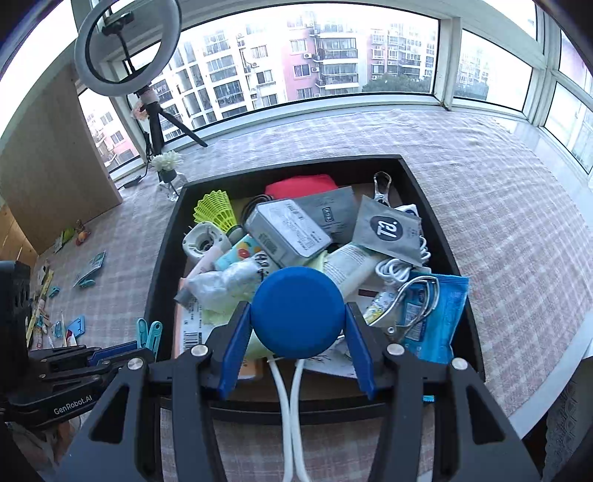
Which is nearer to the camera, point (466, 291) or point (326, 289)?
point (326, 289)

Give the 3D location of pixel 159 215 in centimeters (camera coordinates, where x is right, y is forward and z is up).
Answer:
(-26.0, 37.3, 6.1)

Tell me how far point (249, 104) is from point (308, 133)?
19.4 centimetres

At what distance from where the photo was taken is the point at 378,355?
2.91 inches

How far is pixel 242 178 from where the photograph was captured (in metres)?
0.326

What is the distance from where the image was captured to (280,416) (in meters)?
0.148

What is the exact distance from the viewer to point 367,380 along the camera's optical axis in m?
0.068

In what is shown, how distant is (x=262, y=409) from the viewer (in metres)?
0.173

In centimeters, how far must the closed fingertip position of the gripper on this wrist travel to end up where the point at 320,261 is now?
7.8

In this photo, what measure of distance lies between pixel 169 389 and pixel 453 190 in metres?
0.434

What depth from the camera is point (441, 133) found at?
1.384 feet

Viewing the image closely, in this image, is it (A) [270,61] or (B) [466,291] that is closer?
(B) [466,291]

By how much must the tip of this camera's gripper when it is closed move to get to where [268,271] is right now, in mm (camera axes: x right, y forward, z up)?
(-26, 67, 16)

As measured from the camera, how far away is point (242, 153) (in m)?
0.440

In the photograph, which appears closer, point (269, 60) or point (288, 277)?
point (288, 277)

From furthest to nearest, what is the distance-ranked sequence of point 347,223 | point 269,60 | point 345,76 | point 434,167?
point 345,76 → point 269,60 → point 434,167 → point 347,223

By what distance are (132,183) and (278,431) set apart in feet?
1.971

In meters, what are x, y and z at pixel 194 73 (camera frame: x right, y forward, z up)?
(-0.246, 0.388, 0.419)

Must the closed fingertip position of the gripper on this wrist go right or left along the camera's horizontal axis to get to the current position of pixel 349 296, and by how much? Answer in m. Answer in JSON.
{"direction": "right", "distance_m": 0.046}

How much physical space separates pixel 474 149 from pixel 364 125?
0.279 metres

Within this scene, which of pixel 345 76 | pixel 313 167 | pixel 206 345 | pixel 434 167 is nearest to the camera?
pixel 206 345

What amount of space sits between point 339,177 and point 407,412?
1.062 ft

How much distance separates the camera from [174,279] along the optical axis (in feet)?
0.887

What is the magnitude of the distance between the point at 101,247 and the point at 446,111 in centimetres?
98.8

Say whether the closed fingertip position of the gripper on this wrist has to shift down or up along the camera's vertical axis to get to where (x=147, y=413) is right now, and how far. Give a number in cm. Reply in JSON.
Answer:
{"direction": "down", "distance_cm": 1.6}

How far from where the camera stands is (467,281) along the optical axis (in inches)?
6.82

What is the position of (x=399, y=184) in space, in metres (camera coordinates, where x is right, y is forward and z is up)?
(0.155, 0.310, 0.095)
